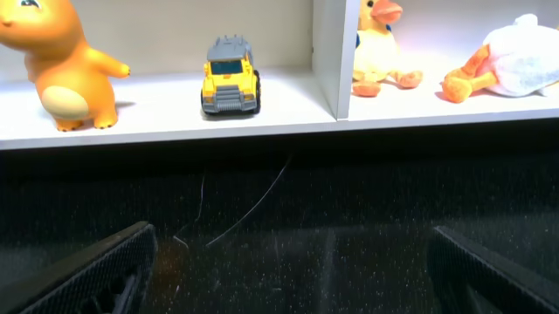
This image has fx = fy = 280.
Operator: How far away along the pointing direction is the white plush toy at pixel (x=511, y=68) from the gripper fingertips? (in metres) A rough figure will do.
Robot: 0.26 metres.
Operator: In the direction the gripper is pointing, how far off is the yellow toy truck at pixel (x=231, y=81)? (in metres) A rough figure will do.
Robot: 0.22 metres.
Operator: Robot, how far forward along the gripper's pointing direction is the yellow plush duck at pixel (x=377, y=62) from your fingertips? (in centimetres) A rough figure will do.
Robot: 31 centimetres.
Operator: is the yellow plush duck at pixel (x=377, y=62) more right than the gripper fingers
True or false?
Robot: True.
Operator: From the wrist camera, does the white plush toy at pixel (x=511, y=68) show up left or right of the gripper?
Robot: Right.
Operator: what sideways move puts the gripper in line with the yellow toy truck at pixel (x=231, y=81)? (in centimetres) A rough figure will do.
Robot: 6 centimetres left.
